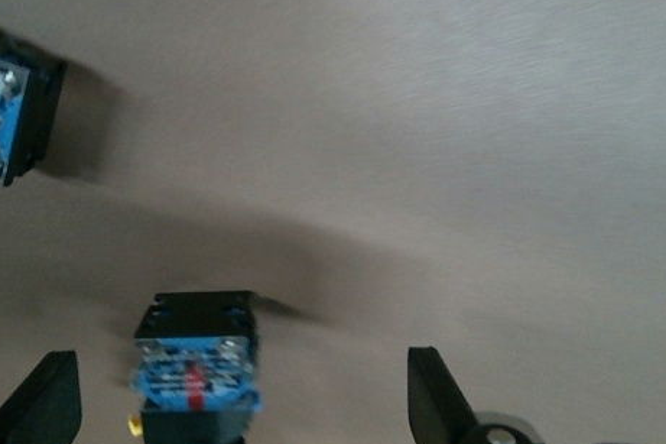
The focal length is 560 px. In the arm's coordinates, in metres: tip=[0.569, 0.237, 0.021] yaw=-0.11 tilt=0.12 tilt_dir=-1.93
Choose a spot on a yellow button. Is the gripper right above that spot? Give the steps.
Yellow button: at (194, 389)
Where the gripper would land: (243, 359)
Offset right in the picture ≈ -0.014 m
Offset up in the picture ≈ -0.008 m
Picture right, in the arm's axes = (cos(yaw), sin(yaw)) = (cos(-0.11), sin(-0.11)) = (0.994, -0.110)
Picture up, in the arm's axes = (-sin(yaw), cos(yaw)) = (0.110, 0.994)
Move = offset right · picture right + offset up · picture up = -0.014 · (0.994, -0.110) + (-0.008) · (0.110, 0.994) = (-0.015, -0.006) m
Target = tip + move = (0.569, 0.237) + (-0.015, -0.006) = (0.554, 0.231) m
Distance to move = √((-0.015)² + (-0.006)²) = 0.016 m
Lined up (within 0.02 m)? 0.016 < 0.02, so yes
